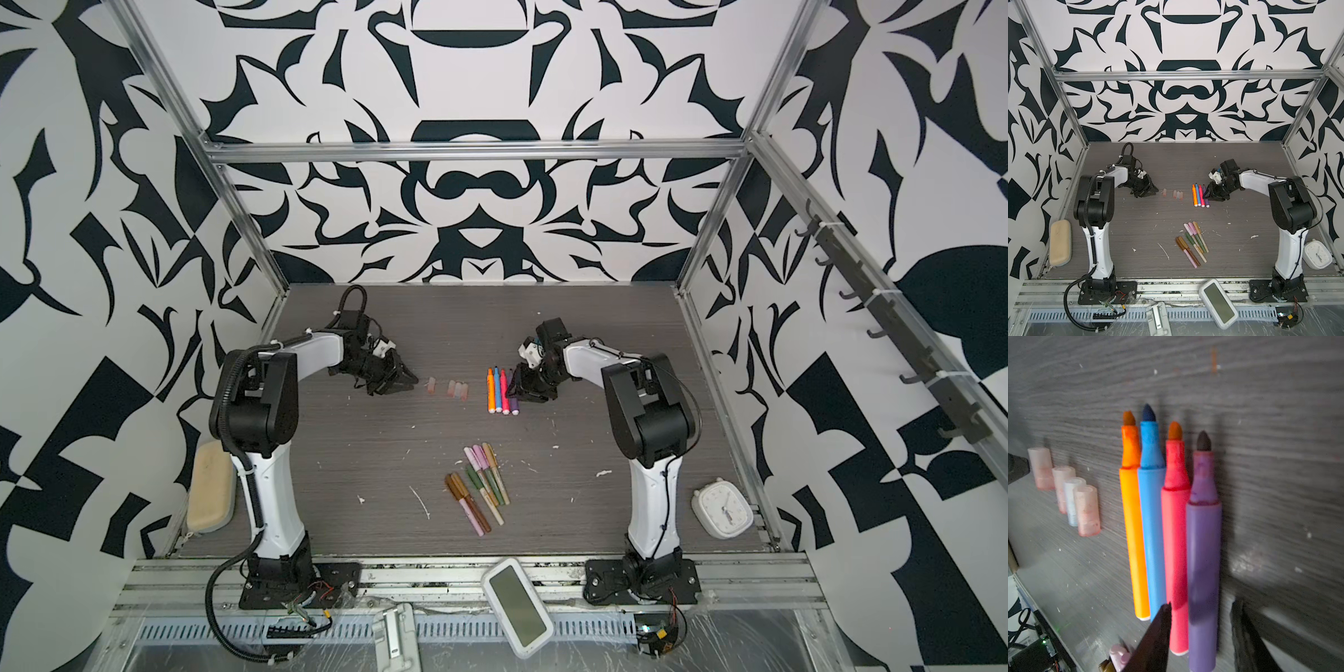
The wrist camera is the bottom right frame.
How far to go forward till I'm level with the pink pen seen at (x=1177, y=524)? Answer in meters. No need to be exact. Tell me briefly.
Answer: Something like 0.01 meters.
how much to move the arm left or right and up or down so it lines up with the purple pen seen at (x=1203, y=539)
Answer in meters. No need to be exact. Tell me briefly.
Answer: Adjust 0.00 meters to the right and 0.04 meters up.
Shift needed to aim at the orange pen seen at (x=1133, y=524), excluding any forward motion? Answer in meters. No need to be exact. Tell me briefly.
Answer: 0.04 meters to the left and 0.03 meters up should do it.
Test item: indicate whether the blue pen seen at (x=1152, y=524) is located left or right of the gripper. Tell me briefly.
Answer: Easy: left.
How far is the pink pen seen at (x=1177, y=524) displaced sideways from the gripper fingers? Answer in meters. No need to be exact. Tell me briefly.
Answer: Roughly 0.01 meters to the left for the pink pen seen at (x=1177, y=524).
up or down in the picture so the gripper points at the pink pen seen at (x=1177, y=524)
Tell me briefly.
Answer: It has to go up to point at the pink pen seen at (x=1177, y=524).
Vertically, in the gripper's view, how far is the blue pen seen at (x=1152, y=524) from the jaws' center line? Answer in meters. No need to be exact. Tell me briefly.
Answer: Offset is 0.04 meters up.
